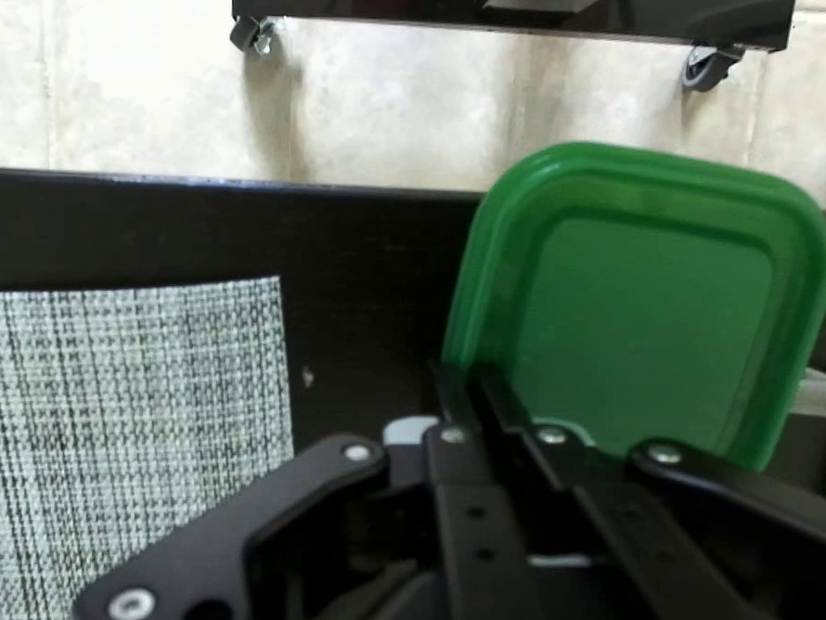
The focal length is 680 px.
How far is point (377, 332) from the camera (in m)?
0.19
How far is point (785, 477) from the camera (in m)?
0.21
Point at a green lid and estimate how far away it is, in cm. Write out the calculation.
Position in the image: (647, 273)
Edge pixels: (461, 265), (813, 340)
Apparent size = √((813 - 461)² + (340 - 265)²) = 360 px
Physical size ≈ 8.8 cm
Distance = focal length × physical size / apparent size = 680 × 8.8 / 360 = 16.6 cm
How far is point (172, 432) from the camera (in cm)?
19.2
